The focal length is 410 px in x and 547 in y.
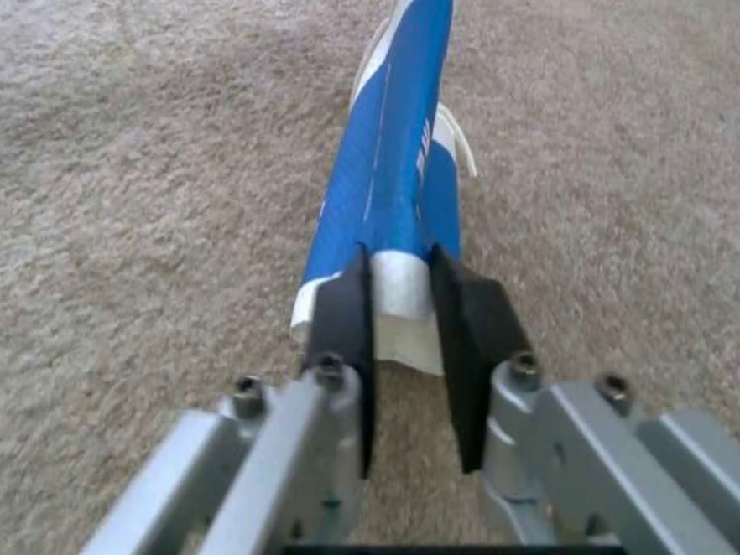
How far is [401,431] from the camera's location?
137 mm

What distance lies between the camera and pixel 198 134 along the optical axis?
0.668ft

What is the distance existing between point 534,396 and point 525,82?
240 millimetres

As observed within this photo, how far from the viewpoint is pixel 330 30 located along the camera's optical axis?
0.922ft

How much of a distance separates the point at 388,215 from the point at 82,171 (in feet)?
0.47

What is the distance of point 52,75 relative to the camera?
0.702 feet

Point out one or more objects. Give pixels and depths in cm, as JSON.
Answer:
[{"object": "blue-white paper cup", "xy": [391, 195], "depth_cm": 13.6}]

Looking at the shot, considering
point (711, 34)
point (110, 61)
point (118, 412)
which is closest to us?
point (118, 412)

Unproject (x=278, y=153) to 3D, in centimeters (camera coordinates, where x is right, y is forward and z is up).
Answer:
(-4.6, 20.4, 4.7)

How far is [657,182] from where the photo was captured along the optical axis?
0.756 feet

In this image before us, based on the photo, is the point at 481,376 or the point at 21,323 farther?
the point at 21,323

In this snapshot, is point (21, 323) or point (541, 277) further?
point (541, 277)

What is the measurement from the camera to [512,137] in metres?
0.24

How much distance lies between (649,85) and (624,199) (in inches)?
4.71

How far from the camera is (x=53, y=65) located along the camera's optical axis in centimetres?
21.9

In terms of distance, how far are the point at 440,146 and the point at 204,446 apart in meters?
0.13

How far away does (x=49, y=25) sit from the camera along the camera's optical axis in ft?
0.79

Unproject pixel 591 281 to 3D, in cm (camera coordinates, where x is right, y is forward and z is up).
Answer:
(10.0, 18.5, -0.1)
